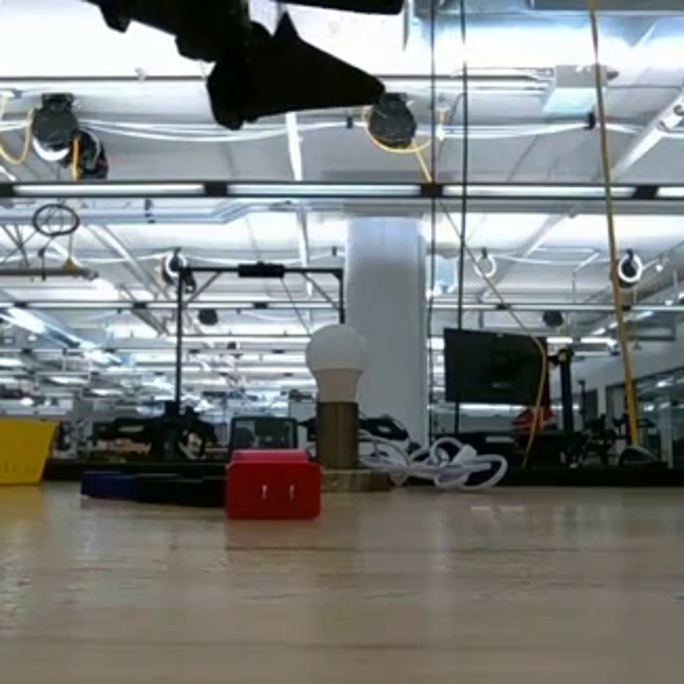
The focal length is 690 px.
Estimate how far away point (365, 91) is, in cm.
37.3
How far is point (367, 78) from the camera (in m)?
0.374
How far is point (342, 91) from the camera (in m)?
0.373
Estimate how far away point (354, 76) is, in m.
0.374
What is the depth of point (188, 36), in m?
0.341
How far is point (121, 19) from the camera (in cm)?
34.9
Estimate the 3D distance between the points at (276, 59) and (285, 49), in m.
0.008
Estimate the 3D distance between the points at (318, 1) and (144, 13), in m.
0.096
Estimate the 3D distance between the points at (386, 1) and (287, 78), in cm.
9.3
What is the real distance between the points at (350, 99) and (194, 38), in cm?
8.8
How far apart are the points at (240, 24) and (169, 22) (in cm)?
4.1
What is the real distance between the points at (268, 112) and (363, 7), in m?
0.103
